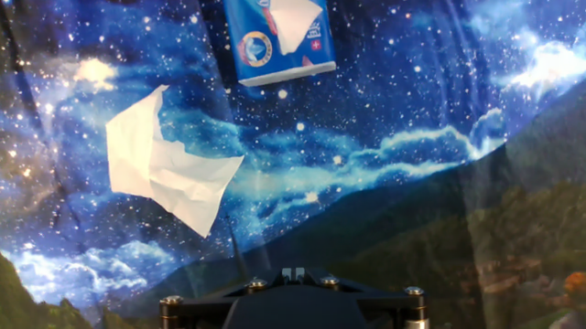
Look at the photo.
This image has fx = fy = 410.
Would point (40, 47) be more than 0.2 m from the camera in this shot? Yes.
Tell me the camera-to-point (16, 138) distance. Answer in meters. Around 0.458 m.
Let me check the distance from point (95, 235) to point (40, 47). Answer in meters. Around 0.212 m.
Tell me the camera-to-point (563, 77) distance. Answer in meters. Around 0.407 m.
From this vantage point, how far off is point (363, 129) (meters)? Around 0.427 m.
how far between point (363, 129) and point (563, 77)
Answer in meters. Around 0.200 m.
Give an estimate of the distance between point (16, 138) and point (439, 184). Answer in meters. Around 0.461 m.
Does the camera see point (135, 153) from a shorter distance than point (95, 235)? Yes.
